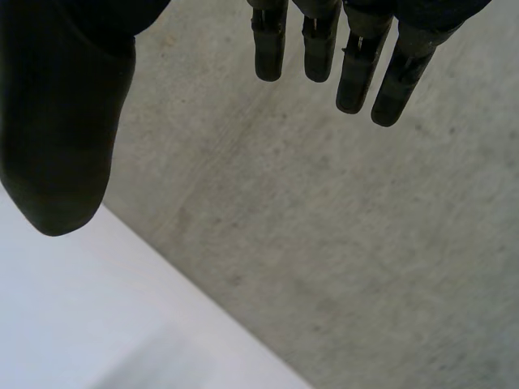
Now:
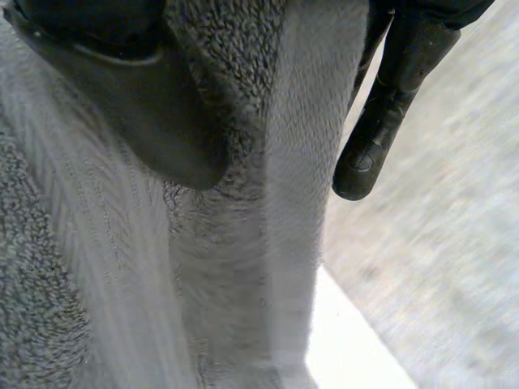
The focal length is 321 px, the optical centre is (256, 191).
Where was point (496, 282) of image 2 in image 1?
[321, 266]
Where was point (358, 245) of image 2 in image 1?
[222, 259]
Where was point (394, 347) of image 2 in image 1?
[263, 334]
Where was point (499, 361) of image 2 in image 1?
[330, 322]
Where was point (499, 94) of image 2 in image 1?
[302, 124]
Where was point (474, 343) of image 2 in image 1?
[315, 314]
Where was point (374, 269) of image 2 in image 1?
[237, 276]
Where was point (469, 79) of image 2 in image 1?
[280, 113]
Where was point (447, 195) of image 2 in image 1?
[280, 207]
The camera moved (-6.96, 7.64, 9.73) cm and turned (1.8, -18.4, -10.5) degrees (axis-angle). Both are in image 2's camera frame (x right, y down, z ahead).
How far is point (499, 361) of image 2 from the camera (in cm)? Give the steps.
In image 1: (330, 322)
Lens distortion: small
Corrected for the turn = (330, 322) rotated by (-1.8, 18.4, 10.5) degrees = (421, 375)
Disparity in x = 421 - 499 = -78 px
Pixels from centre = 421 - 256 = 165 px
Depth = (focal length · move right - pixels from centre · move ahead) / disparity = (321 · (-6.96) - 165 · 9.73) / (-78) = (-2234.16 - 1605.45) / (-78) = -3839.61 / (-78) = 49.2 cm
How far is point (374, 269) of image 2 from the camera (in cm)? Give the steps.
In image 1: (237, 276)
Lens distortion: small
Corrected for the turn = (237, 276) rotated by (-1.8, 18.4, 10.5) degrees = (325, 294)
Disparity in x = 325 - 374 = -49 px
Pixels from centre = 325 - 256 = 69 px
Depth = (focal length · move right - pixels from centre · move ahead) / disparity = (321 · (-6.96) - 69 · 9.73) / (-49) = (-2234.16 - 671.37) / (-49) = -2905.53 / (-49) = 59.3 cm
